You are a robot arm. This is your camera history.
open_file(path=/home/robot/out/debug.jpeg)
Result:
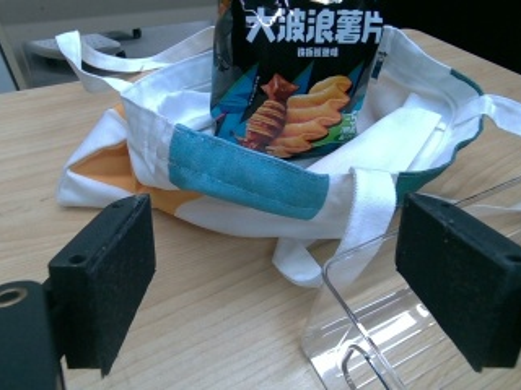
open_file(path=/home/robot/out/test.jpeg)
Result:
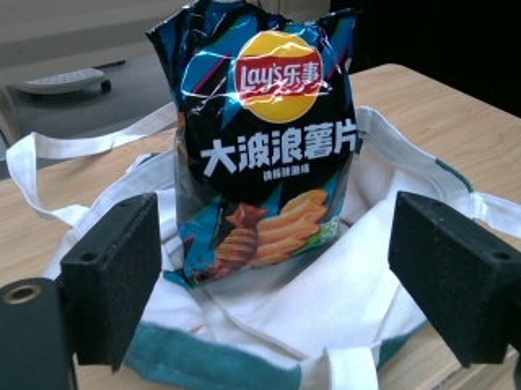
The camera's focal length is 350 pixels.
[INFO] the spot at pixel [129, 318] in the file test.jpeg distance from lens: 3.0 inches
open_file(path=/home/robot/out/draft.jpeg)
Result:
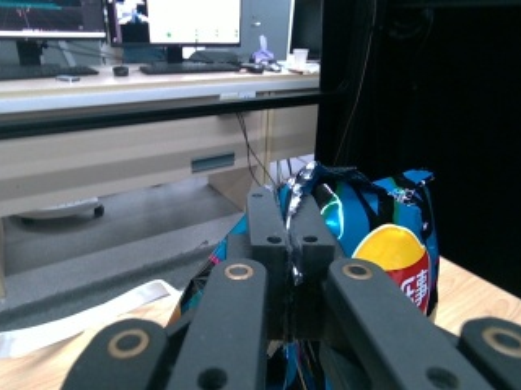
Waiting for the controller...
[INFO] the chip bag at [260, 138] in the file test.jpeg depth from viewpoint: 8.9 inches
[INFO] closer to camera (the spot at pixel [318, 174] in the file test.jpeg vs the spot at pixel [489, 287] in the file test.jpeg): the spot at pixel [489, 287] in the file test.jpeg
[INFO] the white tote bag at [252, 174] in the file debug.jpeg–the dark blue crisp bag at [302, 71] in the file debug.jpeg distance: 4.5 inches
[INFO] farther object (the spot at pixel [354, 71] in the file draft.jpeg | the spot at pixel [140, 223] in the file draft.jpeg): the spot at pixel [140, 223] in the file draft.jpeg
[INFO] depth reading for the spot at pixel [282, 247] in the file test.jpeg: 10.5 inches
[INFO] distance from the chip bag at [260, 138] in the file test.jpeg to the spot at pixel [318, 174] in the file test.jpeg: 2.0 inches
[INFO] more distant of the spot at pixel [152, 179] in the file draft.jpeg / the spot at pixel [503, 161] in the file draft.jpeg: the spot at pixel [152, 179] in the file draft.jpeg
